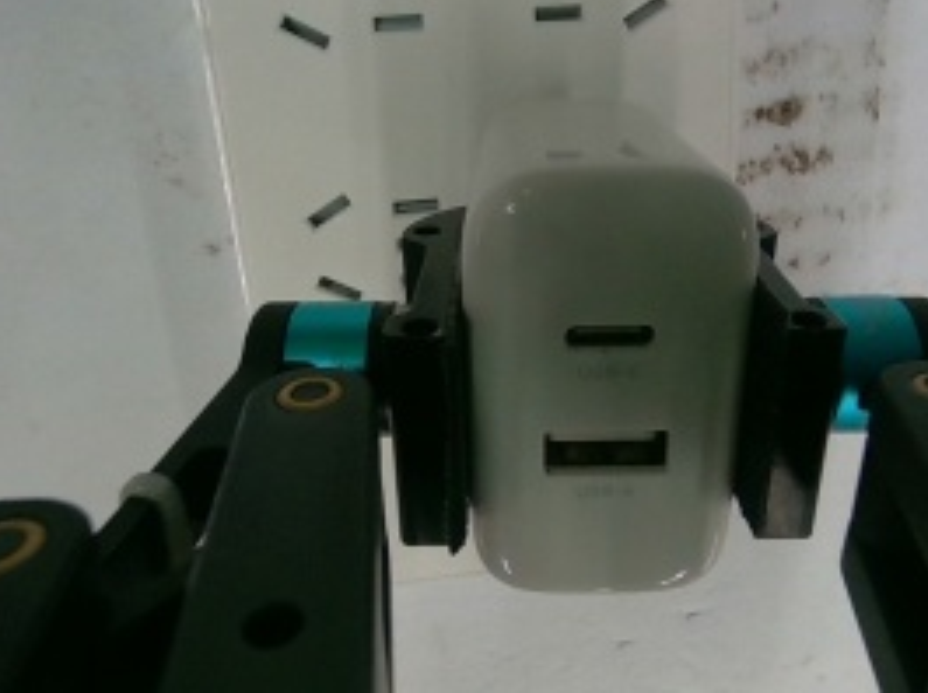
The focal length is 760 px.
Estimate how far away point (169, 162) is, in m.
0.15
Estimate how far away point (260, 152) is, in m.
0.12
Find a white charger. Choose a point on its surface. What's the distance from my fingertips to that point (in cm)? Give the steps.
Where the fingertips would meet: pixel (566, 316), depth ≈ 11.2 cm
White charger: pixel (607, 239), depth ≈ 8.0 cm
Ahead = object depth − fingertip depth = 8.0 − 11.2 = -3.2 cm
Right of the fingertips ≈ 0.2 cm
Down from the fingertips ≈ -1.0 cm
Distance = √(ahead² + right² + down²) = √((-3.2)² + 0.2² + (-1.0)²) = 3.4 cm
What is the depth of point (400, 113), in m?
0.12
